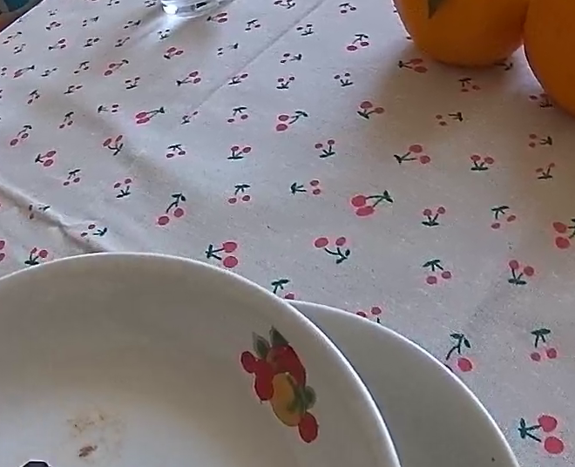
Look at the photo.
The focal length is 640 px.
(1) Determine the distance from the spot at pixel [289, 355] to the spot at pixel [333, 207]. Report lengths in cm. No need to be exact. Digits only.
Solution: 15
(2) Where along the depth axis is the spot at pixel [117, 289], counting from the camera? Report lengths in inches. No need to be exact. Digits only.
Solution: 7
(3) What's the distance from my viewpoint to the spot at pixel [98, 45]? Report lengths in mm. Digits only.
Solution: 450
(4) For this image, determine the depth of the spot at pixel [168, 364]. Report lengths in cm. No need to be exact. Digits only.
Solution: 17
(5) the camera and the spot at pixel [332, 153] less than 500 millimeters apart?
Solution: Yes
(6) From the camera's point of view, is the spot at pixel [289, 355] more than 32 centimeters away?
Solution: No
